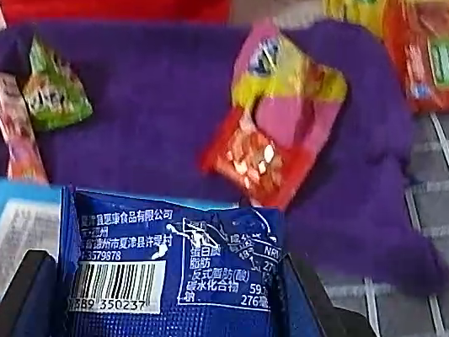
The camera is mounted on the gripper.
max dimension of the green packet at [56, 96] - 7.5 centimetres
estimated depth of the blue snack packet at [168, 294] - 10.2 centimetres
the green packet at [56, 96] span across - 4.6 centimetres
